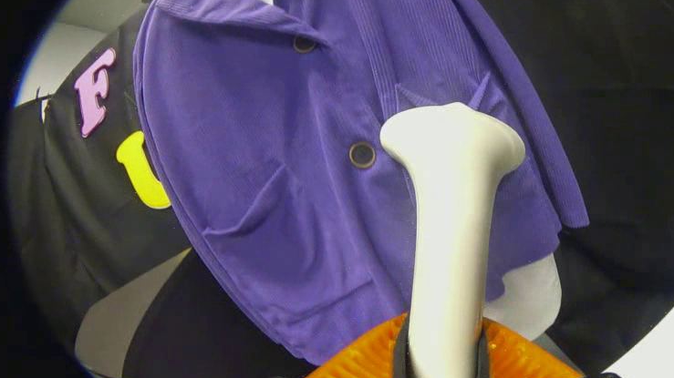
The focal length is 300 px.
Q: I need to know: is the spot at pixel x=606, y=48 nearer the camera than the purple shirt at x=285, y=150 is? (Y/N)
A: N
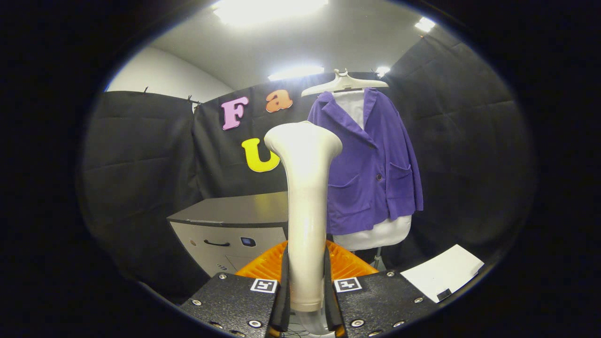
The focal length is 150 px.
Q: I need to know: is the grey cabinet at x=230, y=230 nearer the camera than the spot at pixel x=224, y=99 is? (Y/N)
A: Y
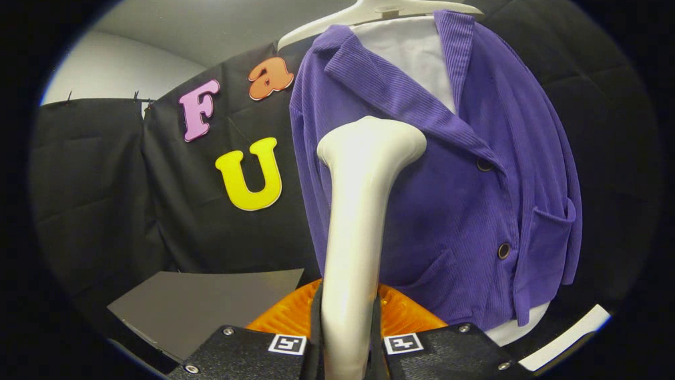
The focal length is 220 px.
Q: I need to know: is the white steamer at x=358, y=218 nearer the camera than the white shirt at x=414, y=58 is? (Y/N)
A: Y
